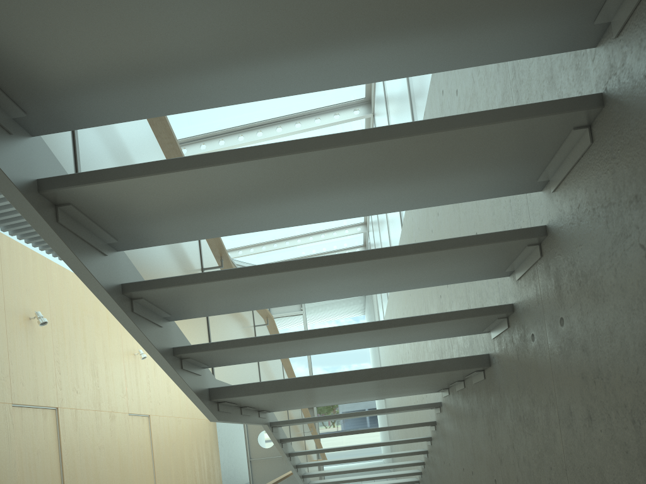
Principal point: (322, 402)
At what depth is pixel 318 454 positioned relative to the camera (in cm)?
1471

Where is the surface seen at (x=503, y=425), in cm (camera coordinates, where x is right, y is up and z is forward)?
(91, -12, 270)

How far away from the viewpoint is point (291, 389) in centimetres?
289

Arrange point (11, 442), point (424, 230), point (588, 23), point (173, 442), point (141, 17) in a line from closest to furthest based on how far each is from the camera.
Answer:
point (141, 17)
point (588, 23)
point (424, 230)
point (11, 442)
point (173, 442)

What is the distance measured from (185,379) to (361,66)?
5.24ft

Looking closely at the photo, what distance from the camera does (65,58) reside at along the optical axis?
47.5 inches

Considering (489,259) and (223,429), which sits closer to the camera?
(489,259)

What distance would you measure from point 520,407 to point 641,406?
1.02 meters

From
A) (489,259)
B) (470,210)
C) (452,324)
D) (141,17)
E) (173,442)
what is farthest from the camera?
(173,442)

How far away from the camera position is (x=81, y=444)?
765 cm

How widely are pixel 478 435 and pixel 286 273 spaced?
1.90 metres

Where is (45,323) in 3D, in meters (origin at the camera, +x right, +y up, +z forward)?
(-3.52, 1.00, 6.81)

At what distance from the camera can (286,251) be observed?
14.3 m

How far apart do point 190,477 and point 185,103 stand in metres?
11.4

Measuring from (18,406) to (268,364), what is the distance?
10.9ft

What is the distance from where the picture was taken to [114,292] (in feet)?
6.16

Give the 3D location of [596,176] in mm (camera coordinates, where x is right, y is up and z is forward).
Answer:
(741, 612, 1452)

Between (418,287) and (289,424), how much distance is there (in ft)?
8.65

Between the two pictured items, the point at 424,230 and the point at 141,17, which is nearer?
the point at 141,17

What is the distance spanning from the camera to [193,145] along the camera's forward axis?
826 cm

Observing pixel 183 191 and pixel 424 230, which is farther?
pixel 424 230

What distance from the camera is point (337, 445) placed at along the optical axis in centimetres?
1464

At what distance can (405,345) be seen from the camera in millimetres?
7091
